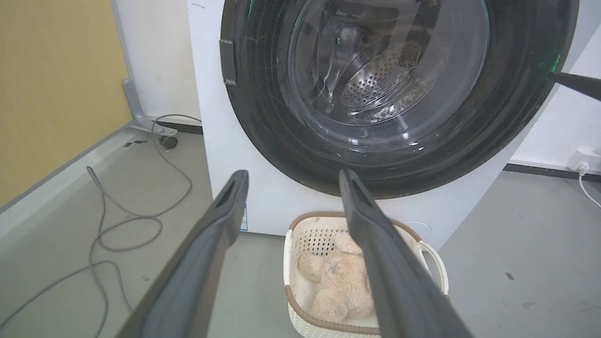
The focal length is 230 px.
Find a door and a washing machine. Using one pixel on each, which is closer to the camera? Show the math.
Door: pixel (263, 117), depth ≈ 39.3 cm
Washing machine: pixel (211, 141), depth ≈ 46.3 cm
Compare the depths: 39.3 < 46.3
Closer: door
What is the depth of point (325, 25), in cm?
36.6
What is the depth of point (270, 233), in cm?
62.5
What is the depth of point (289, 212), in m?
0.570
